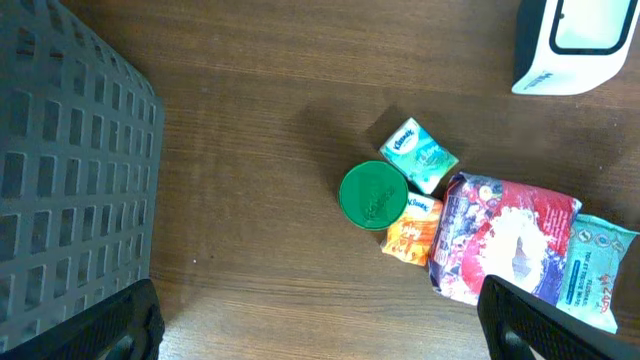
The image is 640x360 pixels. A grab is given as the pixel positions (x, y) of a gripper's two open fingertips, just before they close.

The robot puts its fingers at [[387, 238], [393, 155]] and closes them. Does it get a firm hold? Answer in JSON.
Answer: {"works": true}

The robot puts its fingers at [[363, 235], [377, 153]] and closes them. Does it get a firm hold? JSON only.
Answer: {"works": true}

